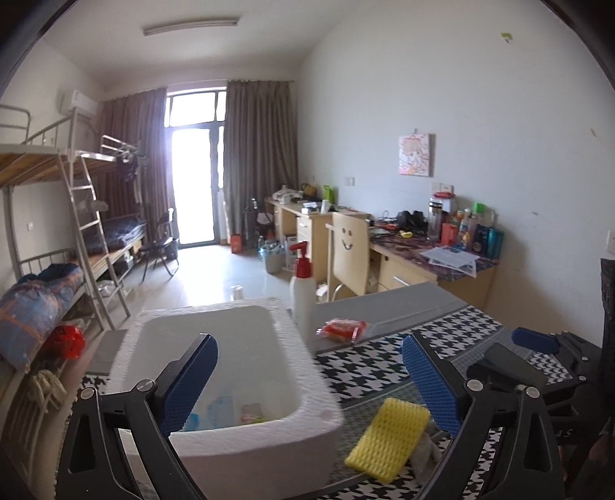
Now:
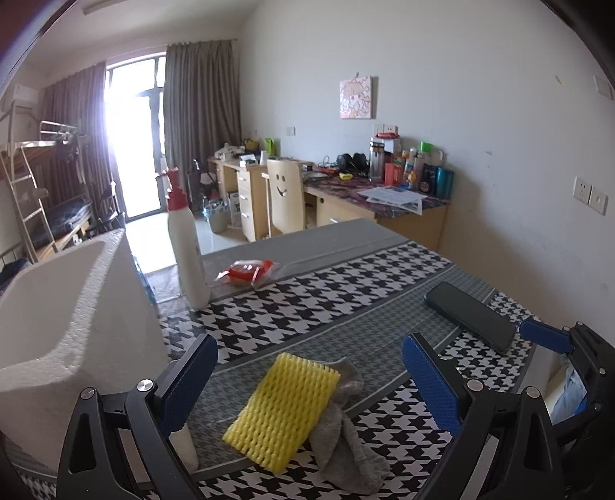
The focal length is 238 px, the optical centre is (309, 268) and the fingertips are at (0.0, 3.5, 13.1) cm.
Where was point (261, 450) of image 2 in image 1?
[380, 466]
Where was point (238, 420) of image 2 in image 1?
[359, 447]
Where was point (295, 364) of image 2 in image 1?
[401, 405]
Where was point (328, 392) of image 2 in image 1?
[424, 424]
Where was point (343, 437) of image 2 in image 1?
[431, 455]
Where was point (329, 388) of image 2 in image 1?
[425, 422]
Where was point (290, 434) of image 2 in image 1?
[401, 453]
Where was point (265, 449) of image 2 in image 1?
[383, 464]
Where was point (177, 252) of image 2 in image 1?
[299, 312]
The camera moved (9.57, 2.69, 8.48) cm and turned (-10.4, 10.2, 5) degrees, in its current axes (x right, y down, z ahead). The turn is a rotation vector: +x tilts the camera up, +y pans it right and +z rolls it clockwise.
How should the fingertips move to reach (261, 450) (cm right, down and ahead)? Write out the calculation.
Match in image 1: (380, 466)
Lens distortion: too large to triangulate
Estimated depth ≈ 14.5 cm
Right of the camera ≈ -3.8 cm
Down from the camera ≈ 14.5 cm
Offset = (right, down, depth) - fingertips = (-3.8, 14.5, 14.5) - (0.0, 3.5, 13.1) = (-3.8, 11.0, 1.4) cm
Between the fingers? no
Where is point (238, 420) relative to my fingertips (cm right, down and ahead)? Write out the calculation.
Match in image 1: (359, 447)
Lens distortion: too large to triangulate
Estimated depth ≈ 17.4 cm
Right of the camera ≈ -6.3 cm
Down from the camera ≈ 13.7 cm
Offset = (right, down, depth) - fingertips = (-6.3, 13.7, 17.4) - (0.0, 3.5, 13.1) = (-6.3, 10.2, 4.3) cm
Between the fingers? no
